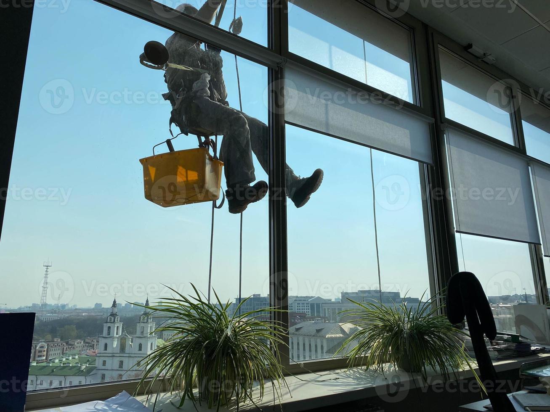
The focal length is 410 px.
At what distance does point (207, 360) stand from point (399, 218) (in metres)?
2.02

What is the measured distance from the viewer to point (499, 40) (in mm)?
3914

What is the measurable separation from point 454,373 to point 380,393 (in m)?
0.51

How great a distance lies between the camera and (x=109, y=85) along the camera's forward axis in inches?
79.7

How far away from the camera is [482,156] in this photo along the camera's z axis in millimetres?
3779

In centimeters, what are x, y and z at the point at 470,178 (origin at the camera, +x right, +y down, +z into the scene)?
(172, -24, 359)

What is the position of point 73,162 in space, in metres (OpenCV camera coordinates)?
(-0.93, -0.20, 1.88)

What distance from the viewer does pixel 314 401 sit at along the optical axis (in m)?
1.78

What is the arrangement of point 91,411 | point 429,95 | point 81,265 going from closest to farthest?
point 91,411 < point 81,265 < point 429,95

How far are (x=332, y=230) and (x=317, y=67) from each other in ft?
3.66

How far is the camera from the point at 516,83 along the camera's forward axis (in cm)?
466

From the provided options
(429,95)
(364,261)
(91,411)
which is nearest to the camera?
(91,411)

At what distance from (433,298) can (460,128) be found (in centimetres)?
162

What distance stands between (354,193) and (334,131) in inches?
18.1

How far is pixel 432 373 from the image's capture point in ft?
7.37

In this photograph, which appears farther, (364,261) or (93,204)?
(364,261)

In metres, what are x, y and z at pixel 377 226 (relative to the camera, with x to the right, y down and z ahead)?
(0.74, 0.15, 2.95)

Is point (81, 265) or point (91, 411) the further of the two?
point (81, 265)

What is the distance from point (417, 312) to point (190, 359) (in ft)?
4.64

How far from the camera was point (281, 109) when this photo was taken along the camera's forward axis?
2543 mm

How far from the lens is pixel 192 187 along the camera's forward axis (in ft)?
6.37

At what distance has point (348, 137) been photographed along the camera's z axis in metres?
2.82

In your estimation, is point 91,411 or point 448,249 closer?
point 91,411
